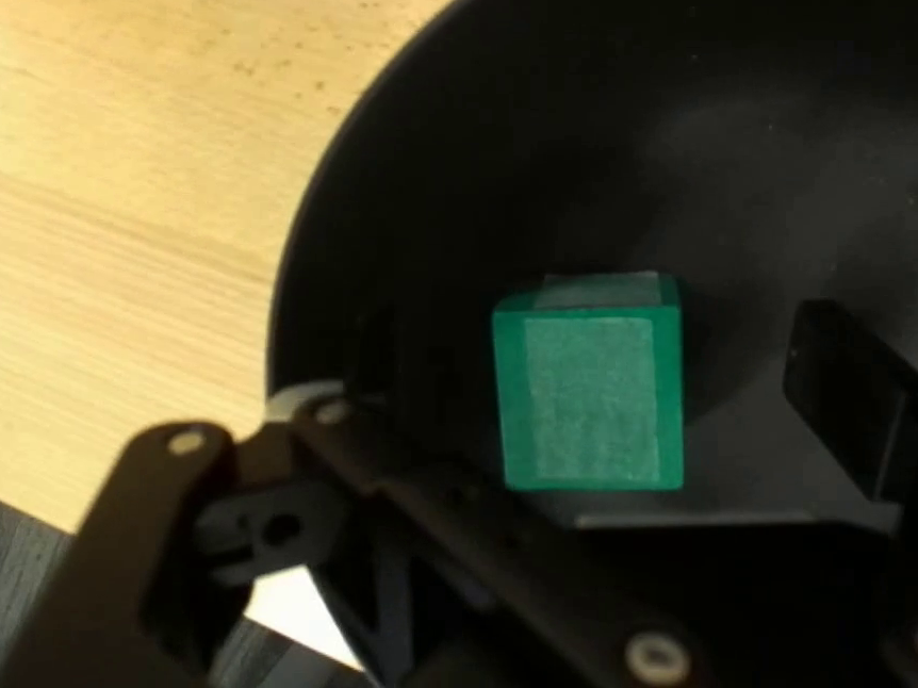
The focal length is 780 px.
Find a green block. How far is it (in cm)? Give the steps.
Position in the image: (589, 403)
Edges: (586, 276), (590, 491)
Size in the image = √((590 - 586)² + (491 - 276)²) = 215 px
Physical size ≈ 4.6 cm
Depth = focal length × physical size / size in the image = 780 × 4.6 / 215 = 16.7 cm
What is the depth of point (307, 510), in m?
0.11
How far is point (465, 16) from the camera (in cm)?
11.5
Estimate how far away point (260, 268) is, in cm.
21.8
